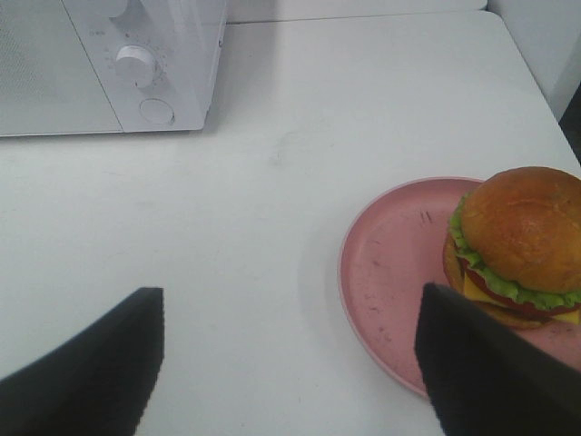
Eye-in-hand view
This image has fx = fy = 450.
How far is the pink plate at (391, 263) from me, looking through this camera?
405 mm
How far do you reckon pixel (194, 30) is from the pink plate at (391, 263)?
313 mm
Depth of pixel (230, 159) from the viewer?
503 mm
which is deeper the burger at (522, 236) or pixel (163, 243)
pixel (163, 243)
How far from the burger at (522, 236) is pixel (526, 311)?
53 mm
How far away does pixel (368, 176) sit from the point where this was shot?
476 mm
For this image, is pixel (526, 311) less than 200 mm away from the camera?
no
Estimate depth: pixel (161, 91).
474 mm
